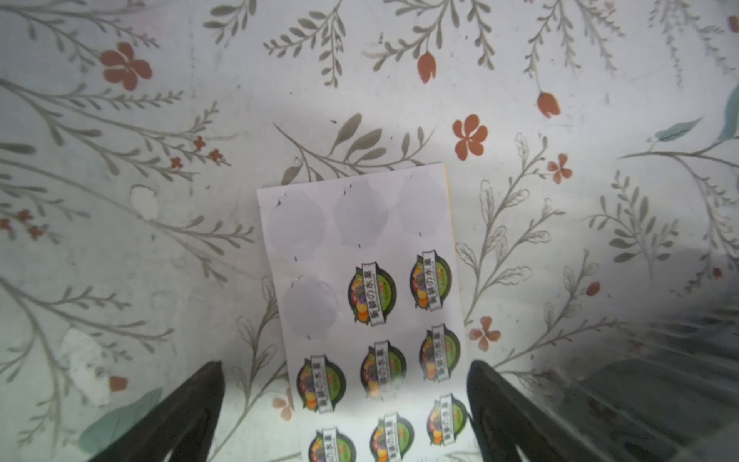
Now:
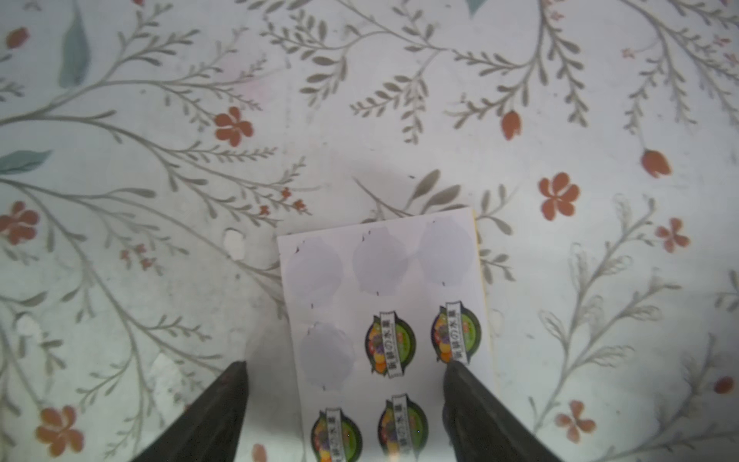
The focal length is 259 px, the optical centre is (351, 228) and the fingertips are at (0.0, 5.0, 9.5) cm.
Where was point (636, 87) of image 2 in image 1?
[534, 32]
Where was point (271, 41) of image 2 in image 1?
out of view
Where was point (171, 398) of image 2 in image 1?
[92, 373]
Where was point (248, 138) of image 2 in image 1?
[147, 80]
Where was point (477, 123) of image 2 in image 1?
[395, 65]
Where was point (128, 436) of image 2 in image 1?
[44, 419]
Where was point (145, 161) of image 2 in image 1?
[14, 109]
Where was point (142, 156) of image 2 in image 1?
[9, 103]
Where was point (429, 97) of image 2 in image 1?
[346, 36]
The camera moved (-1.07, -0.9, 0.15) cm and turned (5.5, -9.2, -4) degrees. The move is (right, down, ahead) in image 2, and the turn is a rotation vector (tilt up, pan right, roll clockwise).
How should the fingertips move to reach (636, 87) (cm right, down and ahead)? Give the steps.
Same point in image 1: (534, 32)
Lens distortion: small
Without the rotation = (534, 32) rotated by (-5.5, 9.2, 4) degrees = (603, 60)
Disparity in x = 603 − 636 = -33 px
Pixels from centre = 603 − 351 = 252 px
Depth = (focal length × move right − pixels from centre × move ahead) ÷ disparity = (259 × (-1.07) − 252 × 0.15) ÷ (-33) = (-277.13 − 37.8) ÷ (-33) = -314.93 ÷ (-33) = 9.5 cm
Right of the camera ≈ 10.5 cm
Down from the camera ≈ -4.9 cm
Offset = (right, down, depth) − fingertips = (10.5, -4.9, 9.5) − (0.0, 5.0, 9.5) = (10.5, -9.9, 0.0) cm
If I closed now, would that point be between the fingertips? no
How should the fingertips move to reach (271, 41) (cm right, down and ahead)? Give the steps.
Same point in image 1: out of view, so can't triangulate
Depth by eye ≈ 9.3 cm
Right of the camera ≈ -2.9 cm
Down from the camera ≈ -6.4 cm
Offset = (right, down, depth) − fingertips = (-2.9, -6.4, 9.3) − (0.0, 5.0, 9.5) = (-2.9, -11.4, -0.2) cm
If I closed now, would that point be between the fingertips? no
